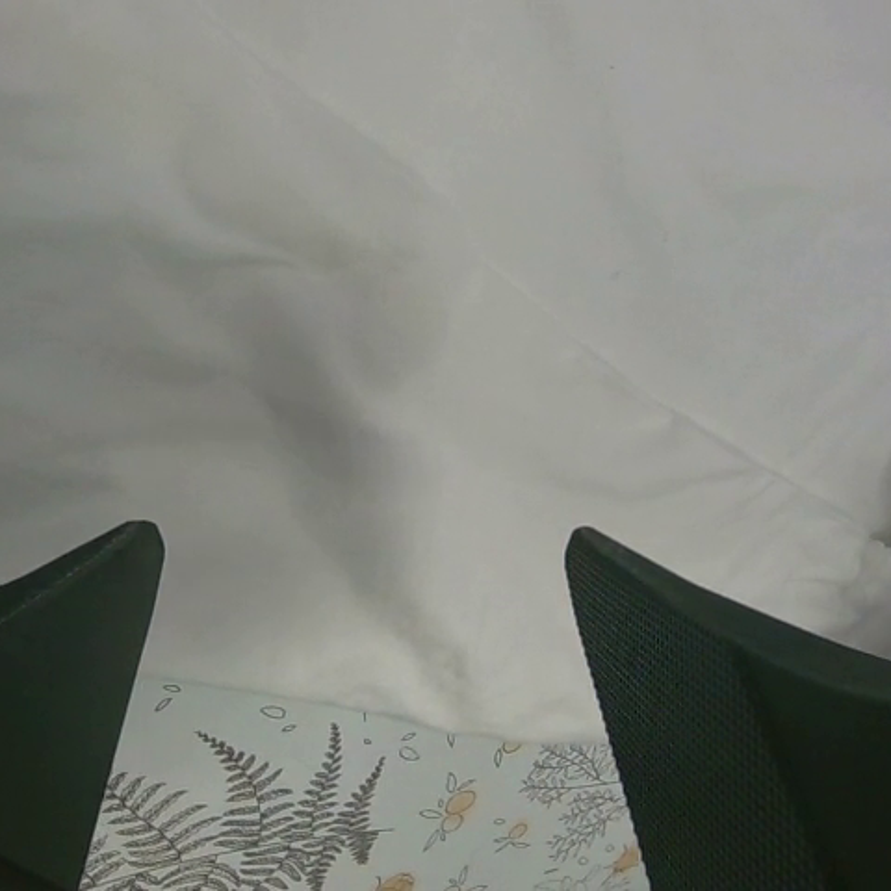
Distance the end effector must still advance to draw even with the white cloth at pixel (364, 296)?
Around 0.062 metres

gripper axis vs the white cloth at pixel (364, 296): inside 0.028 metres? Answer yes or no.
Yes

